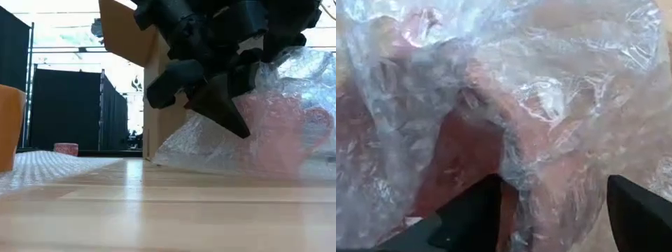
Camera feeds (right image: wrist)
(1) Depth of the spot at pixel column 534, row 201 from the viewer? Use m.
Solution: around 0.093 metres
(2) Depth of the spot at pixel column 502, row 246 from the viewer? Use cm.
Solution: around 9.5 centimetres
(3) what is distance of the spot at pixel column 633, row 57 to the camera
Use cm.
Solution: around 12.7 centimetres
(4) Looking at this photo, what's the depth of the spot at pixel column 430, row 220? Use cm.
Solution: around 7.1 centimetres
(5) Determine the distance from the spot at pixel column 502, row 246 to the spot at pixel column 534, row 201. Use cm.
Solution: around 1.8 centimetres
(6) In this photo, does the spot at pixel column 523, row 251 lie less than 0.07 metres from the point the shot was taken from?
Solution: no
